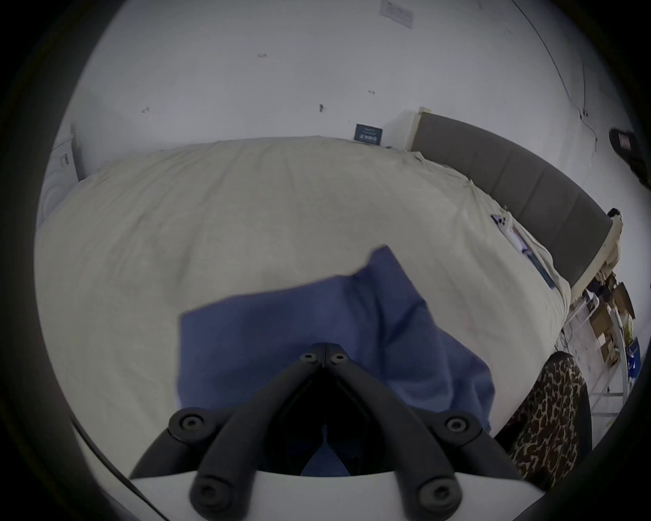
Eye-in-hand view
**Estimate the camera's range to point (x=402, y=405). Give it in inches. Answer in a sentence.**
That's 2.0 inches.

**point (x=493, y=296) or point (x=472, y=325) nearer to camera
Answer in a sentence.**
Point (x=472, y=325) is the nearer one.

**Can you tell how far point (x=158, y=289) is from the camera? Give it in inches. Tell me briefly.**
Looks like 6.0 inches.

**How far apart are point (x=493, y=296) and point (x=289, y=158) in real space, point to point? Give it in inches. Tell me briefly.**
Close to 22.9 inches.

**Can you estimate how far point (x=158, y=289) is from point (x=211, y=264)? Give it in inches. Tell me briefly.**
Straight line: 2.7 inches.

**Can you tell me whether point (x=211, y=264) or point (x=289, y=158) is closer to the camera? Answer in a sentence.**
Point (x=211, y=264) is in front.

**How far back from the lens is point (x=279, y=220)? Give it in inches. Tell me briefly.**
Estimated at 10.5 inches.

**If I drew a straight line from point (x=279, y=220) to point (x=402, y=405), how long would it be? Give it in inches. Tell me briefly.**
Somewhere around 10.2 inches.

